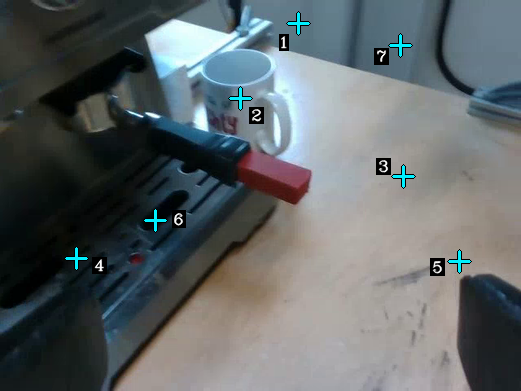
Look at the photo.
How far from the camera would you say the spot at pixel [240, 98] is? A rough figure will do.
approximately 20 inches

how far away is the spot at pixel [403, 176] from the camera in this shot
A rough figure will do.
approximately 21 inches

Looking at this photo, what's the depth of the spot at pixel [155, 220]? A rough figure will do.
approximately 17 inches

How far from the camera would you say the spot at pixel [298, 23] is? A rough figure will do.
approximately 57 inches

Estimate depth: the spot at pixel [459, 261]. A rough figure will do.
approximately 18 inches

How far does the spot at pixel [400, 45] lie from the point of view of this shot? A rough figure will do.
approximately 55 inches

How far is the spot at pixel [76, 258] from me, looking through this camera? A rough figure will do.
approximately 16 inches

